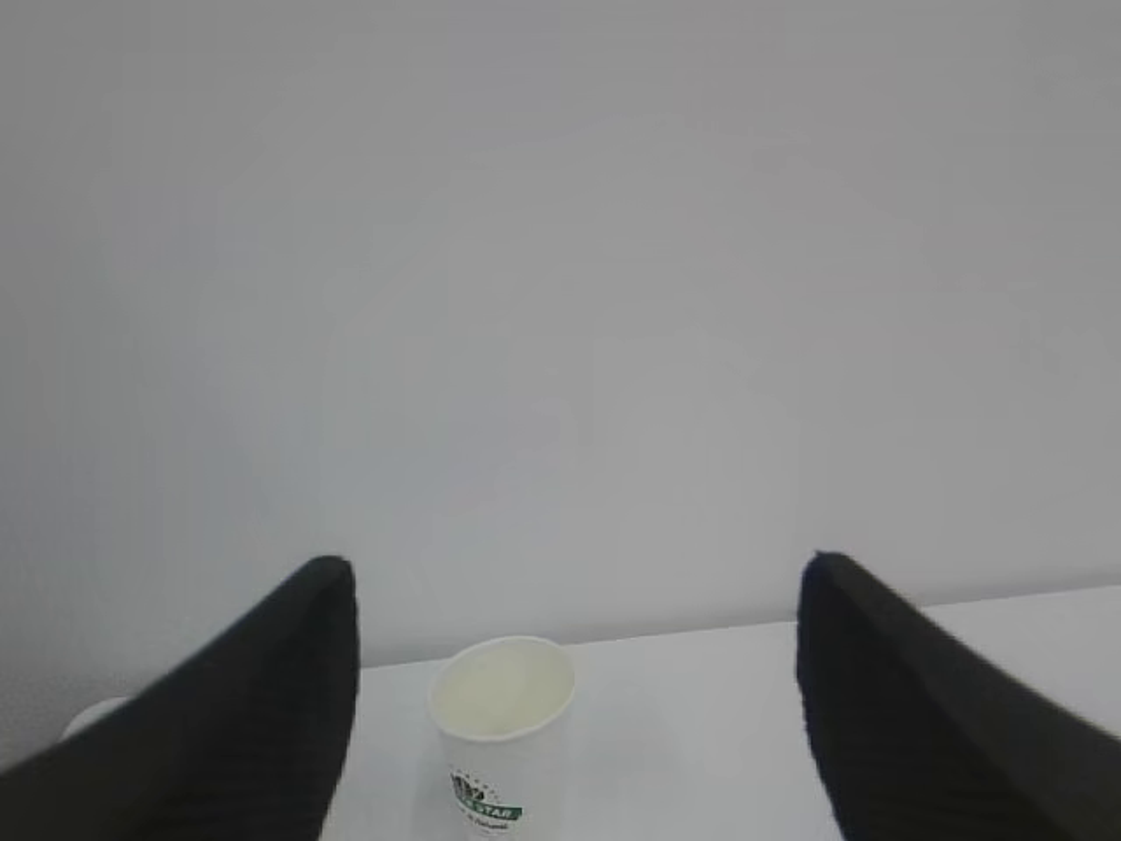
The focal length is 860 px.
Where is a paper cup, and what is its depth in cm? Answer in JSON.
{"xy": [500, 699], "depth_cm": 53.4}
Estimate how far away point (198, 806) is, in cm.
7.4
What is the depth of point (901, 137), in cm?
57.7
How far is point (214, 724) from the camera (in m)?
0.078
